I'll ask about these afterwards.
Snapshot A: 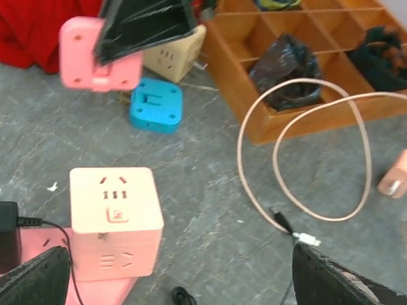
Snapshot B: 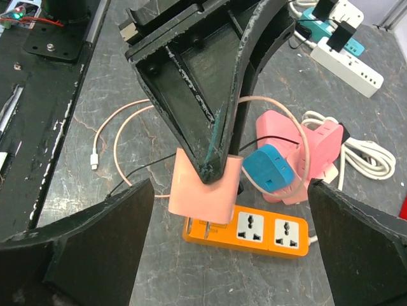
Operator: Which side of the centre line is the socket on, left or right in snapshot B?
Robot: right
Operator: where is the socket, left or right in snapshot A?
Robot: left
